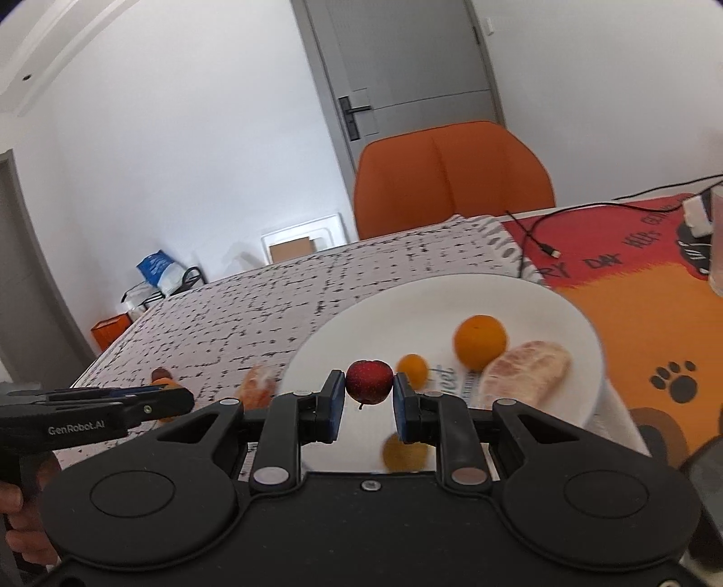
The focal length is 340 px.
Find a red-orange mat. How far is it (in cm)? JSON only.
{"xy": [633, 280], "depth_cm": 26.8}
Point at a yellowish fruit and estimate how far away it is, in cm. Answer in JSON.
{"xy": [402, 452], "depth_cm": 16.1}
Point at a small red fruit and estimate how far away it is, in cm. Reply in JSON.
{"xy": [368, 381], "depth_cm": 12.2}
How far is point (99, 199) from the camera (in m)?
1.664
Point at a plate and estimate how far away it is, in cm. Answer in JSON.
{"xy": [362, 324], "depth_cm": 27.5}
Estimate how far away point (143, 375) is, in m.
0.339
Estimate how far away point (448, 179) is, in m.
0.763
